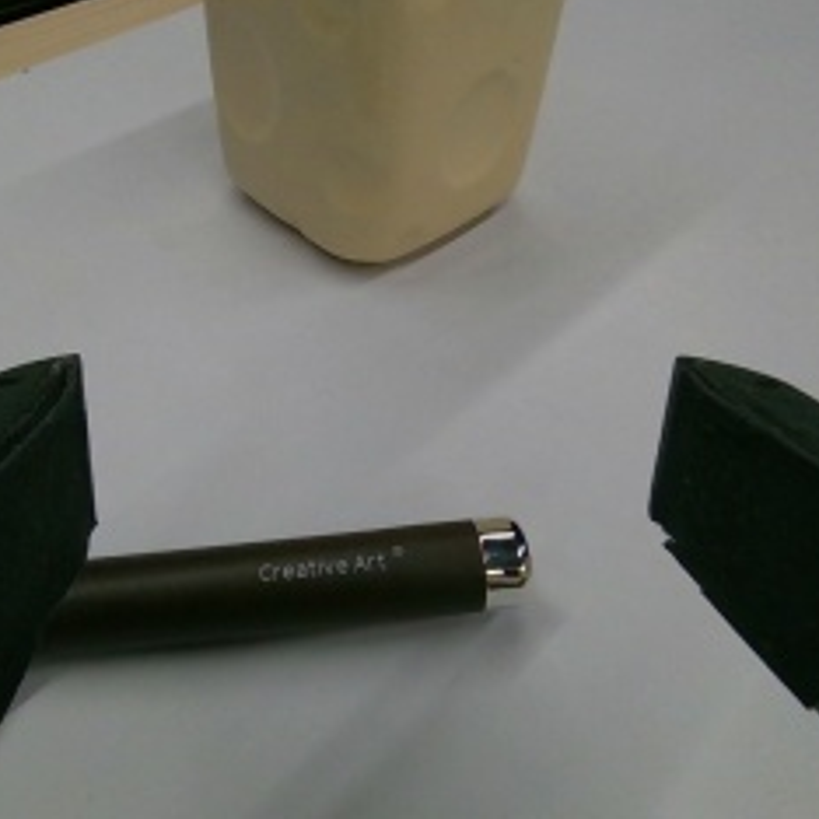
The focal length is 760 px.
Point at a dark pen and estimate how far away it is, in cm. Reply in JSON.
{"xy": [285, 586], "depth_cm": 14.8}
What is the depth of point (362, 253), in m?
0.227
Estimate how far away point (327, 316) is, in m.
0.225
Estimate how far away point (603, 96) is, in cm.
31.3
